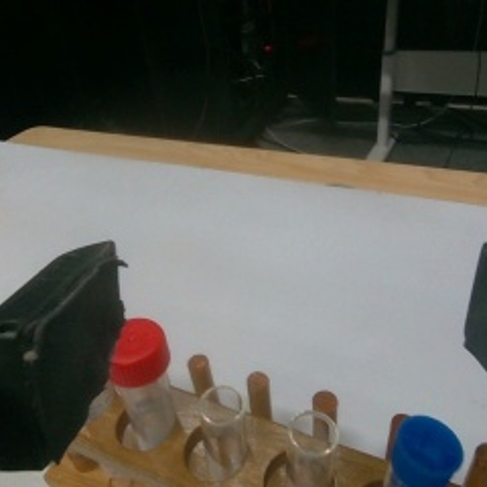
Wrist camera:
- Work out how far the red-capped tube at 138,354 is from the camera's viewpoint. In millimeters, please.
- 134 millimeters
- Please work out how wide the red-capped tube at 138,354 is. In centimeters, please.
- 1.7 centimeters
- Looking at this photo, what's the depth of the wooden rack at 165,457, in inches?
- 6.1 inches
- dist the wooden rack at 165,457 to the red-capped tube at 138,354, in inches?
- 1.8 inches
